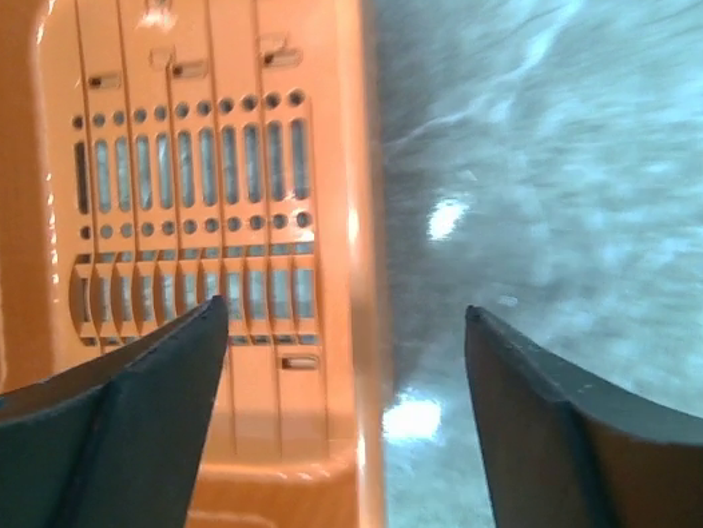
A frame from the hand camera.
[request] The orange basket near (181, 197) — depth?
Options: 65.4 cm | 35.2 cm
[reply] 35.2 cm
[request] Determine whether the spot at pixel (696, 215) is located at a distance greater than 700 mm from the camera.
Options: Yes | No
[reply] No
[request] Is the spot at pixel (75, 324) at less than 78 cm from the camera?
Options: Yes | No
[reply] Yes
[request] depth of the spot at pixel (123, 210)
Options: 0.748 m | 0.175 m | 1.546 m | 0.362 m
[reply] 0.362 m
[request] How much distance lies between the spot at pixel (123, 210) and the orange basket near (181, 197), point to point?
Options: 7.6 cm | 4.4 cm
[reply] 4.4 cm
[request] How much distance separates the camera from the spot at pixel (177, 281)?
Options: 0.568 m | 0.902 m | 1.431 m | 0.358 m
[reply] 0.358 m
